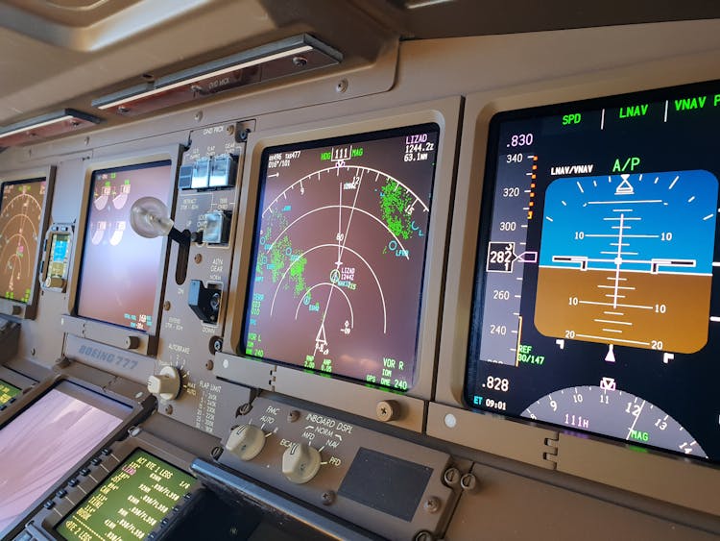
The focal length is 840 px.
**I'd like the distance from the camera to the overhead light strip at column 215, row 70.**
697 mm

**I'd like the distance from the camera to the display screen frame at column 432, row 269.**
600 mm

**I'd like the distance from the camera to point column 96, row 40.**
714 mm

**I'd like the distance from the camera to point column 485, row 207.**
593 mm

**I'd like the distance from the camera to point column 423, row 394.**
594 mm

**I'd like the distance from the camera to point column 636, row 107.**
544 mm

